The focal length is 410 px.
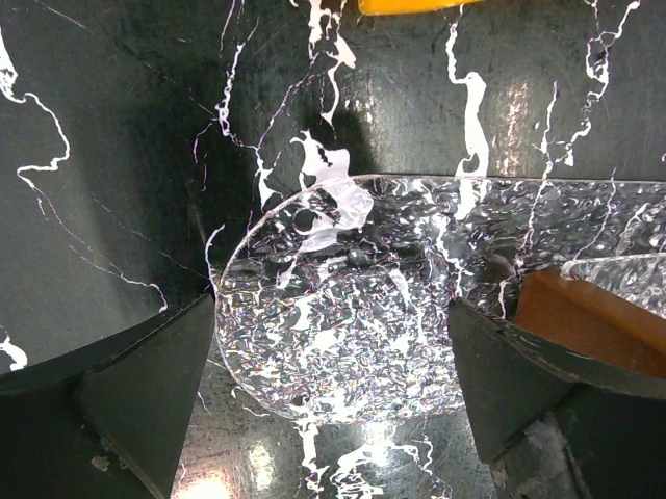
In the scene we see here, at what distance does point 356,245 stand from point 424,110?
5.4 cm

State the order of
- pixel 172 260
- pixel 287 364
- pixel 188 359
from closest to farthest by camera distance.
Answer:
1. pixel 188 359
2. pixel 172 260
3. pixel 287 364

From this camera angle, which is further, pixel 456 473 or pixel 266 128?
pixel 456 473

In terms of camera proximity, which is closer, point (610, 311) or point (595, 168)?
point (610, 311)

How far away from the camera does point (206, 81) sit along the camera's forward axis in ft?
0.399

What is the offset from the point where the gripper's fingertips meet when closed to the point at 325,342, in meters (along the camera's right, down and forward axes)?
(-0.002, 0.018, 0.021)

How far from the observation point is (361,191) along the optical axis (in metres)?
0.146

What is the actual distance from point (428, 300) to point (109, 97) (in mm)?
136

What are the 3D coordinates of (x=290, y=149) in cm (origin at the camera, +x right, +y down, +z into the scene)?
(-1.4, -3.5, 13.5)

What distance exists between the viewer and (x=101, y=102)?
0.118 meters

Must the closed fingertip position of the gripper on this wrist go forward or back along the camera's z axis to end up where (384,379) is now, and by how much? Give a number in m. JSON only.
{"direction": "forward", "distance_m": 0.037}

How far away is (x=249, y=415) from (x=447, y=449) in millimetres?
112

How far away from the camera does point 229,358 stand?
6.48 inches

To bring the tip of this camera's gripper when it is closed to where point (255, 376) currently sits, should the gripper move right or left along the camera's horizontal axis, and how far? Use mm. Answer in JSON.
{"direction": "left", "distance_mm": 31}

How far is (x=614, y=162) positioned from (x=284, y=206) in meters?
0.134

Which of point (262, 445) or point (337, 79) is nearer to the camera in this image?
point (337, 79)

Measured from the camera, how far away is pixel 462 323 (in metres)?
0.133

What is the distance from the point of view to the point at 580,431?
0.070 meters

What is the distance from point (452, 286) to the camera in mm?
171

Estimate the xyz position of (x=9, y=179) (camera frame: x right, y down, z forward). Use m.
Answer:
(-0.099, -0.022, 0.122)

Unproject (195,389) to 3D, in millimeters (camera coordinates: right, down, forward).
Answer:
(-44, 43, 128)

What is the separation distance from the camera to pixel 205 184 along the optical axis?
0.134 m

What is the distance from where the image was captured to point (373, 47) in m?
0.127

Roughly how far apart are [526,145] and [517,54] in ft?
0.105

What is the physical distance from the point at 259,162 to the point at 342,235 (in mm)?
40

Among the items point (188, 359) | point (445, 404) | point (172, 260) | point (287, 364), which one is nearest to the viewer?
point (188, 359)

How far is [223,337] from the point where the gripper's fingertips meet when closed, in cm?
4.5
